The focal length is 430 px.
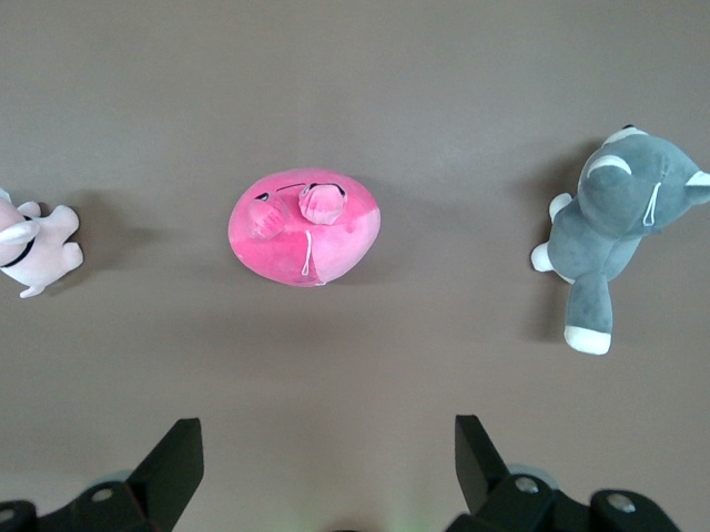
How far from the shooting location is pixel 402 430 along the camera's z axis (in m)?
0.665

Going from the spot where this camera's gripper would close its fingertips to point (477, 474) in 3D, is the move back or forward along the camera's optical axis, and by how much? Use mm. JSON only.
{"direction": "back", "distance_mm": 42}

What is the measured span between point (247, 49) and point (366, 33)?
16.4 centimetres

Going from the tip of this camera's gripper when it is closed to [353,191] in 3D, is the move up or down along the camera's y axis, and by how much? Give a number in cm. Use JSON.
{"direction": "up", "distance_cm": 15.0}

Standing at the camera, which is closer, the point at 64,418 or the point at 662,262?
the point at 662,262

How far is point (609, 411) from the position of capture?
0.642 m

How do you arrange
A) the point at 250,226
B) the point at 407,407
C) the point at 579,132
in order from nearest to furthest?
the point at 250,226 < the point at 579,132 < the point at 407,407

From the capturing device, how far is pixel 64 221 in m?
0.605

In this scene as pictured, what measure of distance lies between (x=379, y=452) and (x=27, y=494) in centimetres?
59.9

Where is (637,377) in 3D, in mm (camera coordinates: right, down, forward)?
(415, 163, 631)

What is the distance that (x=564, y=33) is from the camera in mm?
562

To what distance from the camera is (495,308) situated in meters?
0.626

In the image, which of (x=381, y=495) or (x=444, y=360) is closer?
(x=444, y=360)

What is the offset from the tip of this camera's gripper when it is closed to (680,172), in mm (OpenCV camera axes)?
(346, -159, 278)

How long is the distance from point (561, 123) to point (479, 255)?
20.9cm

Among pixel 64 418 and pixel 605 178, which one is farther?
pixel 64 418

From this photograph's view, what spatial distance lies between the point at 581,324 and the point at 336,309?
326 millimetres

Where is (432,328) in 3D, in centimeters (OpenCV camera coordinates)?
(11.0, 9.0, 63.6)

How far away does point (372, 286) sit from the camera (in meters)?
0.631

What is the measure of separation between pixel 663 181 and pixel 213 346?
61.9 centimetres

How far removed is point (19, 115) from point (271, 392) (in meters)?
0.549

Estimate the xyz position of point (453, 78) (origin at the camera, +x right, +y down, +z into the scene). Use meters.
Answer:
(0.129, -0.257, 0.578)

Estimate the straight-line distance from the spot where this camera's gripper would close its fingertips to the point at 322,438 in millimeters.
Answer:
553

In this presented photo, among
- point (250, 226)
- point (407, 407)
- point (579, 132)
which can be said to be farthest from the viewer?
point (407, 407)

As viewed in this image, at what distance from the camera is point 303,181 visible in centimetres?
48.9

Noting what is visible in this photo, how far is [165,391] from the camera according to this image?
675 mm

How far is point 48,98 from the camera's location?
2.005 ft
